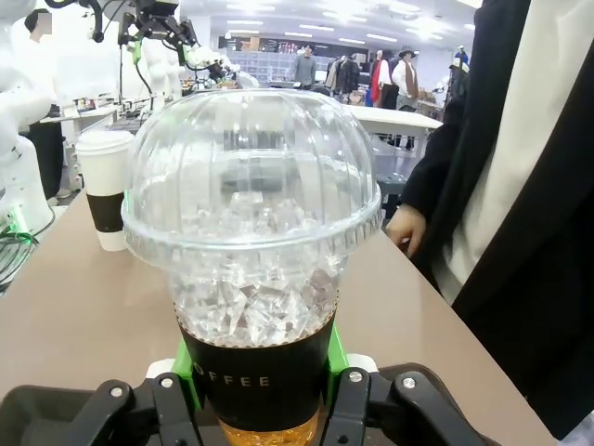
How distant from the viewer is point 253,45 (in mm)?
5274

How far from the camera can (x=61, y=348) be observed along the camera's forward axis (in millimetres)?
276

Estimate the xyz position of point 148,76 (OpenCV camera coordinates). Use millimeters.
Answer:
(-1088, -1137, 2112)

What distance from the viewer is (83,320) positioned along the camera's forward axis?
32.0 centimetres

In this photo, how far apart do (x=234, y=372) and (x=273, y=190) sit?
5.6 centimetres

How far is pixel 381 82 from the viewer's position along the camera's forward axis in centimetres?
510.6

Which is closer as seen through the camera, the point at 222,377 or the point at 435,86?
the point at 222,377

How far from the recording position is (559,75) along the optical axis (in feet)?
0.846

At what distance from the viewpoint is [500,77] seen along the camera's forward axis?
0.355 m

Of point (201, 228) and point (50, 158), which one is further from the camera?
point (50, 158)

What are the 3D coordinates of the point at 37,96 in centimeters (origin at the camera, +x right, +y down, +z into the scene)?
(-68.7, -35.9, 64.3)

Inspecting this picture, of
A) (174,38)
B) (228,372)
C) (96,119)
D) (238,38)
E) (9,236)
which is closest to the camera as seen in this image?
(228,372)

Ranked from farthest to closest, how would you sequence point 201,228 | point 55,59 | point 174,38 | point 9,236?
point 55,59, point 9,236, point 174,38, point 201,228

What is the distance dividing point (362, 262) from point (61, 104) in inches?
91.45

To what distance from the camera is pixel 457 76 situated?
356.3 centimetres

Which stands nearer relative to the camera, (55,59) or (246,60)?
(55,59)

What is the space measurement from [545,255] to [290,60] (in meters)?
6.004

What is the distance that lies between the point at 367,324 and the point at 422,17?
6.426m

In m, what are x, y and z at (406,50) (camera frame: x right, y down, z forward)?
(1.684, -2.796, 4.476)

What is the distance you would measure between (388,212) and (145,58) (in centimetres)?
213.6

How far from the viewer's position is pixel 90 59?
1865 mm

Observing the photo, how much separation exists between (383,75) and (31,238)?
5727 mm
